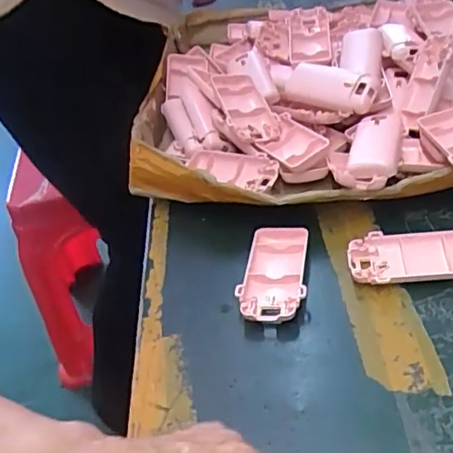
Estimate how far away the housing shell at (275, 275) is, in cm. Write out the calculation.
Endpoints: (271, 227), (271, 323)
Actual span ~ 7.5 cm
Apparent span = 323 - 227 = 96 px
Focal length ~ 570 px
Depth = focal length * actual span / apparent span = 570 * 7.5 / 96 = 44.5 cm
